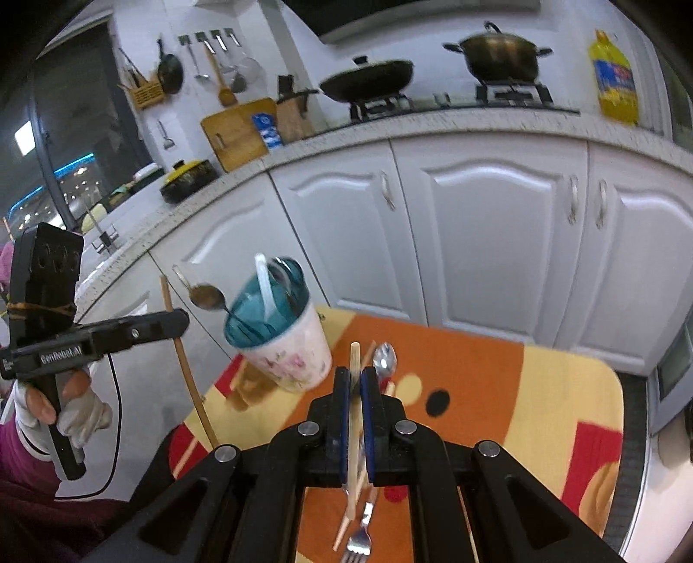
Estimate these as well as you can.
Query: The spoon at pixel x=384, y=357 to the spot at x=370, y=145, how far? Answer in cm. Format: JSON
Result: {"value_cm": 50.1}
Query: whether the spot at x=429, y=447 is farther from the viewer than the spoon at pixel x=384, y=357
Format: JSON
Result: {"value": false}
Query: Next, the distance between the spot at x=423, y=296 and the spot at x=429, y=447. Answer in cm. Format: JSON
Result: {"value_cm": 79.4}
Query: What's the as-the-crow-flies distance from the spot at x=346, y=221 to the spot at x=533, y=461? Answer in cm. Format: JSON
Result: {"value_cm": 74.9}
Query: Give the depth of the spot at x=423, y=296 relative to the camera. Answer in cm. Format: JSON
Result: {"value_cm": 82.9}
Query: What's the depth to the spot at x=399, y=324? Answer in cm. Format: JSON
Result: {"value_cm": 38.8}
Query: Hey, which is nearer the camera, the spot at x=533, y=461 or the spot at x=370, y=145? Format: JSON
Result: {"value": "spot at x=533, y=461"}
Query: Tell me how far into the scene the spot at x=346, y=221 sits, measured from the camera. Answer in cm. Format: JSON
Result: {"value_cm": 77.9}
